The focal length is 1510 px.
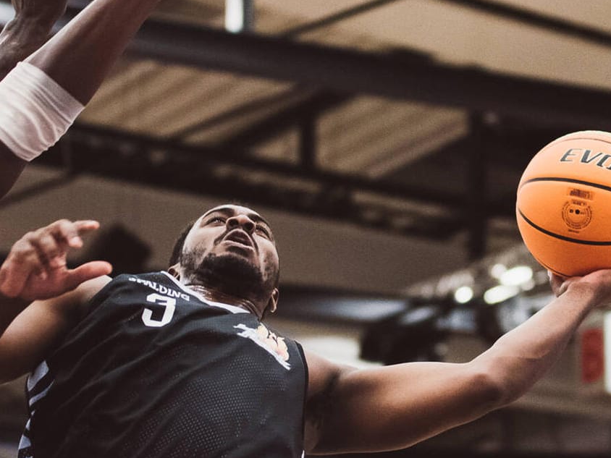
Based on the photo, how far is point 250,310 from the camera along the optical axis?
11.6 ft

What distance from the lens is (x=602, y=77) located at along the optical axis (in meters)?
10.7

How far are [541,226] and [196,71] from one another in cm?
778

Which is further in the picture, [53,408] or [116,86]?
[116,86]

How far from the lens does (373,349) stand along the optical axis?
34.2 feet

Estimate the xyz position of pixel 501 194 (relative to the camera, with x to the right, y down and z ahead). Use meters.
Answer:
(1.74, -0.31, 13.38)

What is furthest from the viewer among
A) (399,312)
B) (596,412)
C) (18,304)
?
(596,412)

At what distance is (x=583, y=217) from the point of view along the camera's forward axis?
3.50 m

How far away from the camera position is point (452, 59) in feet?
34.3

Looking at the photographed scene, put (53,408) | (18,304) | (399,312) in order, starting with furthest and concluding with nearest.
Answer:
(399,312) → (53,408) → (18,304)

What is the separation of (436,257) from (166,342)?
35.4 feet

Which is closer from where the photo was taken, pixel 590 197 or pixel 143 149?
pixel 590 197

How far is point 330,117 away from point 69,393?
9.08 metres

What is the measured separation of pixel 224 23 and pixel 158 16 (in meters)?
3.58

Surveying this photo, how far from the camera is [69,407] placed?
3.11 metres

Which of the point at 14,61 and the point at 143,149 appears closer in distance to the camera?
the point at 14,61

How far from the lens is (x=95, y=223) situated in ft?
8.54

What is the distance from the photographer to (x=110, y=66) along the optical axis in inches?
105

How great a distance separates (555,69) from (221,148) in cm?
296

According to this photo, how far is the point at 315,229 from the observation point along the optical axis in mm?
13036

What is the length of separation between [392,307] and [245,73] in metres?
3.68

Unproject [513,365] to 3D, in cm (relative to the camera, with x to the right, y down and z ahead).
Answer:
(45, 29, 325)

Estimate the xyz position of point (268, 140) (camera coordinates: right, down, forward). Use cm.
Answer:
(-31, -73, 1234)
